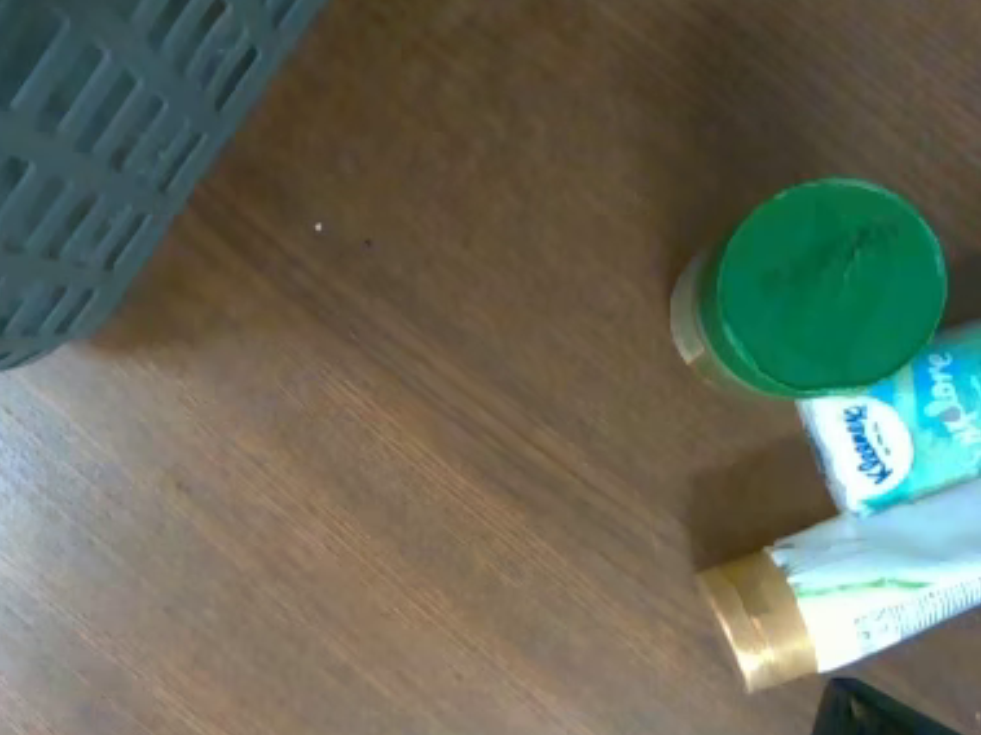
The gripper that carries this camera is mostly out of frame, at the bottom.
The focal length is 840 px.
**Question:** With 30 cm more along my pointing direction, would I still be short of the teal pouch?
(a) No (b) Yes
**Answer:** a

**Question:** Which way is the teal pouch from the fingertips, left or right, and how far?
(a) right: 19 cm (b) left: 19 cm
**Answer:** a

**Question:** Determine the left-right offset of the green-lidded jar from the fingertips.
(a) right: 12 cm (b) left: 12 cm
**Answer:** a

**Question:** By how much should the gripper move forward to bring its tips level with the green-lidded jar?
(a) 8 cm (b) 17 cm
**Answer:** b

